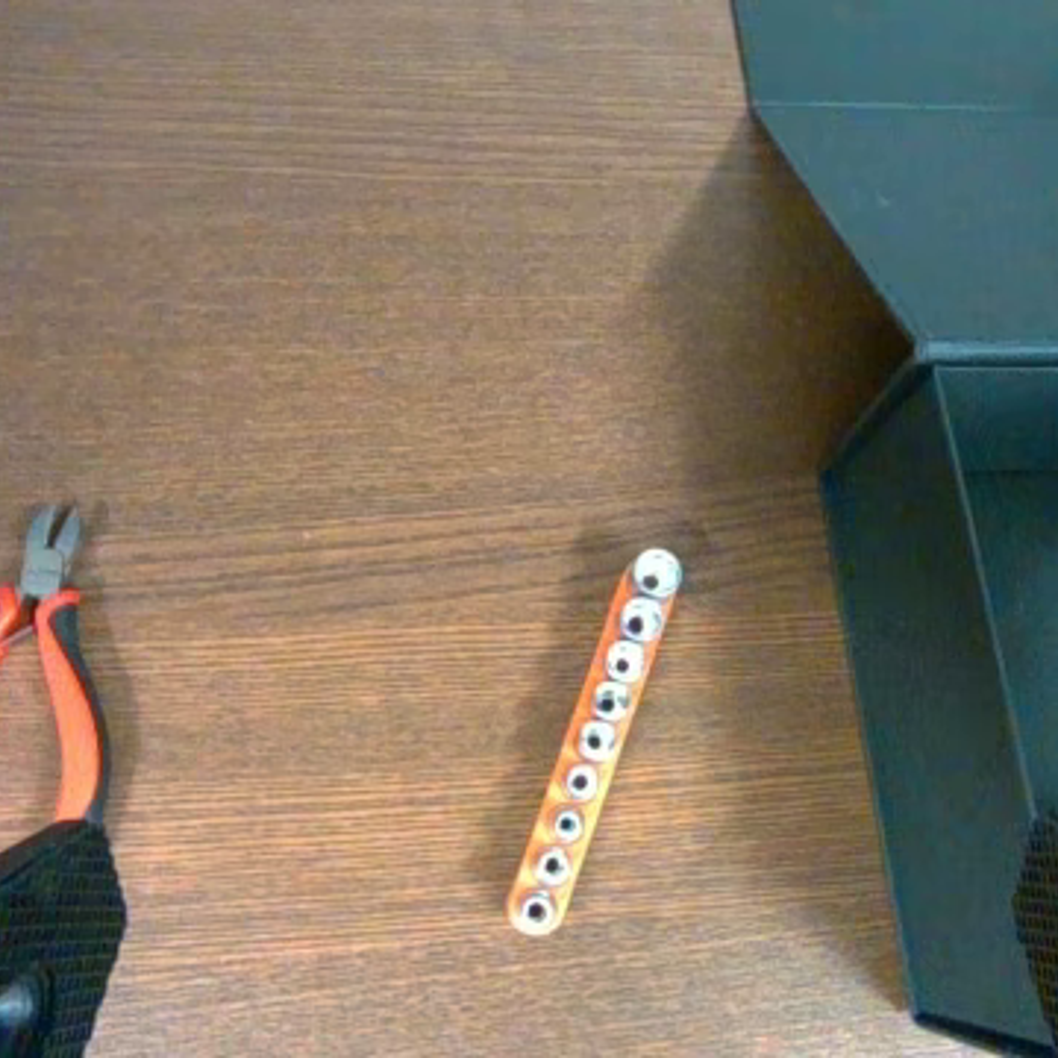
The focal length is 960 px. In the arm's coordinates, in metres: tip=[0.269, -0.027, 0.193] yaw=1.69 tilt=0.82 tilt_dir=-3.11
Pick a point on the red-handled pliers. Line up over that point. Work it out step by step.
Red-handled pliers: pixel (33, 603)
Going straight down, the gripper lands at: (501, 884)
Gap right in the image ≈ -0.145 m
Gap up in the image ≈ 0.077 m
Image right, in the arm's axes = (cos(yaw), sin(yaw)) = (cos(1.69), sin(1.69)) = (-0.119, 0.993)
Image up, in the arm's axes = (-sin(yaw), cos(yaw)) = (-0.993, -0.119)
Move = gap right × image right + gap up × image up = -0.145 × (-0.119, 0.993) + 0.077 × (-0.993, -0.119) = (-0.059, -0.153) m
Goal = tip + move = (0.269, -0.027) + (-0.059, -0.153) = (0.210, -0.180) m
Distance to move = √((-0.059)² + (-0.153)²) = 0.164 m
Already lined up (within 0.02 m)? 0.164 ≥ 0.02, so no
